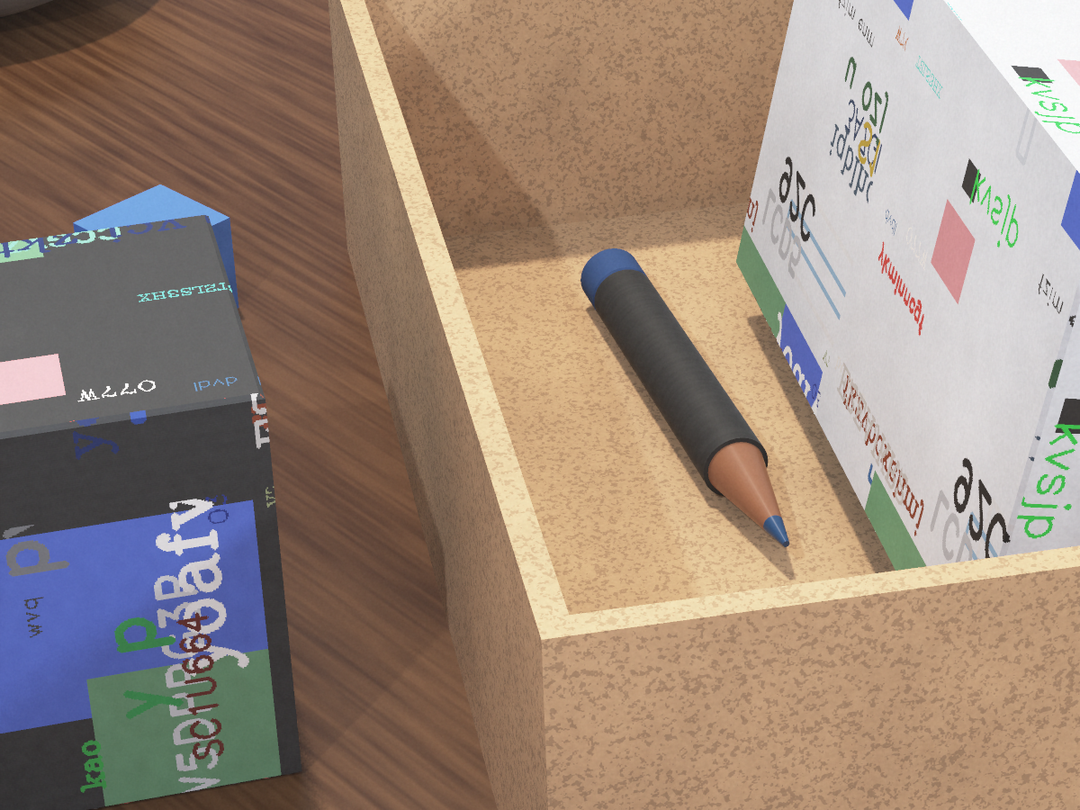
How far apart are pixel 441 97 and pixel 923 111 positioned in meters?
0.16

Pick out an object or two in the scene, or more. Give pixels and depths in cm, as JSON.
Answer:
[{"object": "marker", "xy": [683, 387], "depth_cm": 56.0}]

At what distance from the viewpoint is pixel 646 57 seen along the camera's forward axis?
24.81 inches

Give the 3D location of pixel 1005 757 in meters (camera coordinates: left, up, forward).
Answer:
(-0.070, -0.053, 0.417)

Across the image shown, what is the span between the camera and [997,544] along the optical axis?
1.507 feet

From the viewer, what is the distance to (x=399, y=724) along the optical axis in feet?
1.62

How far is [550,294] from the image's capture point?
62.0 cm

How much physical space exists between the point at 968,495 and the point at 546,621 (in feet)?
0.35

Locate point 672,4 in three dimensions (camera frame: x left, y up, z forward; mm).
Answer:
(-30, 90, 625)

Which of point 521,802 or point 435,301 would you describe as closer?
point 521,802

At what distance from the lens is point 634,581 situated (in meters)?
0.53

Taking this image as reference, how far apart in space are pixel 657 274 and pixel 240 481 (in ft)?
0.64

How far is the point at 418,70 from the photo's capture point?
62.2cm

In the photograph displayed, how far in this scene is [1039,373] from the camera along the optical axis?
44.6cm

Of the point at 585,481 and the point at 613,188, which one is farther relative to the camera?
the point at 613,188

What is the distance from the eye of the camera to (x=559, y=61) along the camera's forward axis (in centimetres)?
62.7

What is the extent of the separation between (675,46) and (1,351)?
8.76 inches

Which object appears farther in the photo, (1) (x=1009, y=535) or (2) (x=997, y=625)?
(1) (x=1009, y=535)
